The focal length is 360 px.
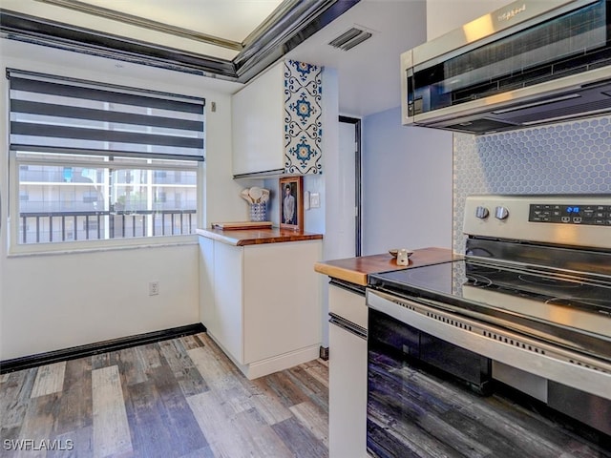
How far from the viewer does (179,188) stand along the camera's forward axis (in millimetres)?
3215

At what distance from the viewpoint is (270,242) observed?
2395mm

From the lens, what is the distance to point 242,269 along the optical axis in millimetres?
2322

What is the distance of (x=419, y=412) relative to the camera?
107 cm

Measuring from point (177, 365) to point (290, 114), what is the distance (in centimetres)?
192

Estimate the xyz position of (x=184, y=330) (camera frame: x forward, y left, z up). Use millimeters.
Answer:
(3135, 1048, -882)

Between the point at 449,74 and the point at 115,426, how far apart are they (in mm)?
2232

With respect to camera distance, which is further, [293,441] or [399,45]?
[399,45]

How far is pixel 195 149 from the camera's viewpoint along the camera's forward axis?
316 centimetres

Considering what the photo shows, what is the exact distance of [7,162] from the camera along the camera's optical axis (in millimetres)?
2469

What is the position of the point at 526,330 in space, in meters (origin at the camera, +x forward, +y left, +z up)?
(0.76, -0.47, -0.21)

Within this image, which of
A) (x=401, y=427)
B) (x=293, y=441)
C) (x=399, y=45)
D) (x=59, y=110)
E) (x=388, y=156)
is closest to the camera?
(x=401, y=427)

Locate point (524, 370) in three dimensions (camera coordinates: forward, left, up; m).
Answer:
(0.77, -0.47, -0.30)

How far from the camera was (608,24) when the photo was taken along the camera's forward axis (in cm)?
82

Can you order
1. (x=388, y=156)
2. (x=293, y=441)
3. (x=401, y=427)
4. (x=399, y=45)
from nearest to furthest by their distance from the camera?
(x=401, y=427) < (x=293, y=441) < (x=399, y=45) < (x=388, y=156)

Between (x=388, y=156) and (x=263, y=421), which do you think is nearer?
(x=263, y=421)

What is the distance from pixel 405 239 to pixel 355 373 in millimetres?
2604

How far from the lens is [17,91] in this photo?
248cm

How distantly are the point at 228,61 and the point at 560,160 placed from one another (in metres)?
2.38

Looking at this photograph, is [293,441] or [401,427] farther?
[293,441]

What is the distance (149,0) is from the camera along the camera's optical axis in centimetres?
224

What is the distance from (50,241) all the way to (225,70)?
6.07ft

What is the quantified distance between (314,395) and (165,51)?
2503 millimetres
